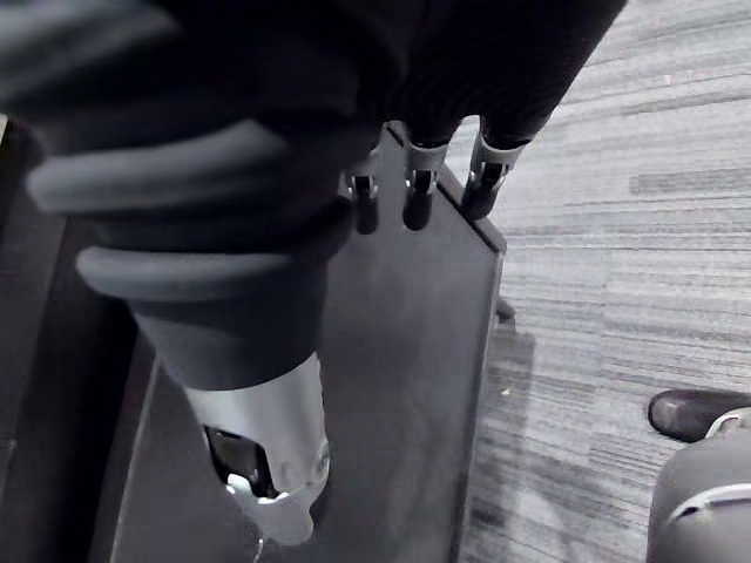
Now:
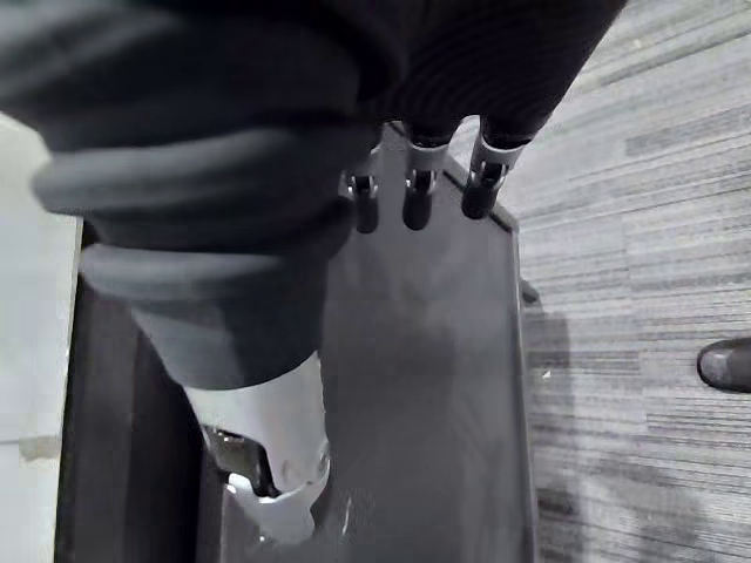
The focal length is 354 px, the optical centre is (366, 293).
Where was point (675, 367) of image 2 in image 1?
[627, 408]
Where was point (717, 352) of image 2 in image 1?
[669, 401]
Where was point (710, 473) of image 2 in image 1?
[638, 513]
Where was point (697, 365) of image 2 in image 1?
[648, 410]
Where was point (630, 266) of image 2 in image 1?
[607, 303]
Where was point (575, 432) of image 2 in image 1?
[520, 451]
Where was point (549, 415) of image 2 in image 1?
[499, 431]
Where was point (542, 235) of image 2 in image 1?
[529, 255]
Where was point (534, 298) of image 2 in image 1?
[508, 316]
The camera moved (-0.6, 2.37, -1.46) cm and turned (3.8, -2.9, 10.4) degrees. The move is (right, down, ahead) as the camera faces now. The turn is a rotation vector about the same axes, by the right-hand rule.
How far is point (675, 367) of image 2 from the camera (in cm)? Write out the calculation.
Same point in image 1: (627, 408)
Lens distortion: small
Corrected for the turn = (627, 408) rotated by (-3.8, 2.9, -10.4) degrees = (681, 386)
Disparity in y = 386 − 367 = 19 px
Pixels from centre = 386 − 293 = 93 px
Depth = (focal length × move down − pixels from centre × move ahead) ÷ disparity = (354 × 2.37 − 93 × (-1.46)) ÷ 19 = (838.98 − (-135.78)) ÷ 19 = 974.76 ÷ 19 = 51.3 cm
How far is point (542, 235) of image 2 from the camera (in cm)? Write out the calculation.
Same point in image 1: (529, 255)
Lens distortion: small
Corrected for the turn = (529, 255) rotated by (-3.8, 2.9, -10.4) degrees = (542, 247)
Disparity in y = 247 − 235 = 12 px
Pixels from centre = 247 − 293 = -46 px
Depth = (focal length × move down − pixels from centre × move ahead) ÷ disparity = (354 × 2.37 − (-46) × (-1.46)) ÷ 12 = (838.98 − 67.16) ÷ 12 = 771.82 ÷ 12 = 64.3 cm
